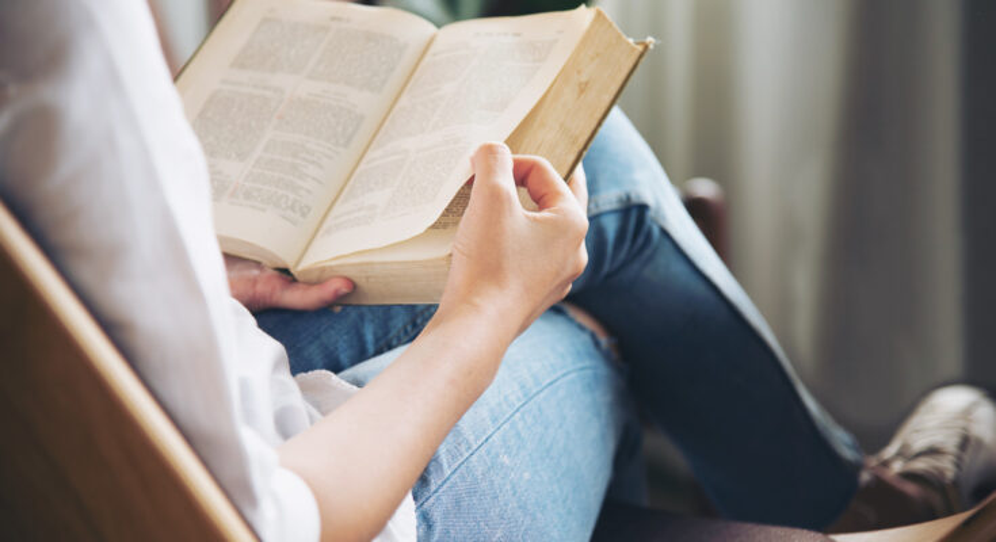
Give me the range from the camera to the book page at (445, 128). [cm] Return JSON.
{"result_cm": 64.2}

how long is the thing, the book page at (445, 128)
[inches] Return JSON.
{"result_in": 8.9}

